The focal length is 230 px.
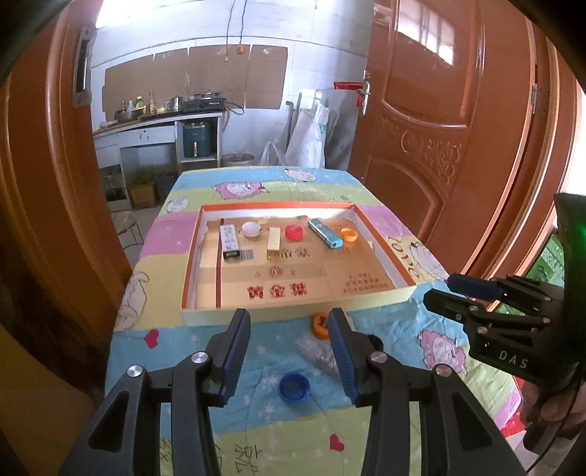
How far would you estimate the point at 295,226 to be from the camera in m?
0.383

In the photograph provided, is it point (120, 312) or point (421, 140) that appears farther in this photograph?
point (421, 140)

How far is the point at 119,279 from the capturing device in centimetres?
24.0

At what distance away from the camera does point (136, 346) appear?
0.636 ft

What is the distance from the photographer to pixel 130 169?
1.437 m

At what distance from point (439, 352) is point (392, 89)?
3.162ft

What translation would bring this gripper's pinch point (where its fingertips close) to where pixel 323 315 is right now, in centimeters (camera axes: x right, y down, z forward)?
(3.8, 3.4, 12.3)

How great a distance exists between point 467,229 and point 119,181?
225.7cm

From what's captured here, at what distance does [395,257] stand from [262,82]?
2.053 metres

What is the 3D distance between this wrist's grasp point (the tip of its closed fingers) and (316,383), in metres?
0.119

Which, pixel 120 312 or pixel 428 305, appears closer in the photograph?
pixel 428 305

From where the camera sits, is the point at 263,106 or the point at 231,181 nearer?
the point at 231,181

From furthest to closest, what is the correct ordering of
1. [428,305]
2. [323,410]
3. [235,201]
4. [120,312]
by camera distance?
[235,201] → [120,312] → [323,410] → [428,305]

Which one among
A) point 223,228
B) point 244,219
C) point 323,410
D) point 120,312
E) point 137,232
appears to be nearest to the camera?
point 323,410

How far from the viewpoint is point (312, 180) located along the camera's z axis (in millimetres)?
607

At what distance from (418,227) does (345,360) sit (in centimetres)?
79.0

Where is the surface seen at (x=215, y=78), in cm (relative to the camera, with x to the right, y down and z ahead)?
(-67.2, -157.2, 144.8)

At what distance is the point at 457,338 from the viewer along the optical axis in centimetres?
24.6

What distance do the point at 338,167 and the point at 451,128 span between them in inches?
45.31

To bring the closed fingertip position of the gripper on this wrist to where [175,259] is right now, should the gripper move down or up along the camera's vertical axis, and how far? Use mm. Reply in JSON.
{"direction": "up", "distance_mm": 30}

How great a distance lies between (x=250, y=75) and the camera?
4.931 ft

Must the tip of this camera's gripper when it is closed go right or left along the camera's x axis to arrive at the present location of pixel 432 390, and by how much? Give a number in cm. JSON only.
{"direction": "right", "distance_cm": 5.1}

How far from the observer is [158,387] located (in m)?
0.061

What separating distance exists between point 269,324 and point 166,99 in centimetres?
220.9

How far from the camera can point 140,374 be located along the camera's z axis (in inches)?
2.38

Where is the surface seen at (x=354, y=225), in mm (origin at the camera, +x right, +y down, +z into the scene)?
(123, -60, 425)

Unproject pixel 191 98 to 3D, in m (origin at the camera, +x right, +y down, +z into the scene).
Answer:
(-0.745, -1.176, 1.248)
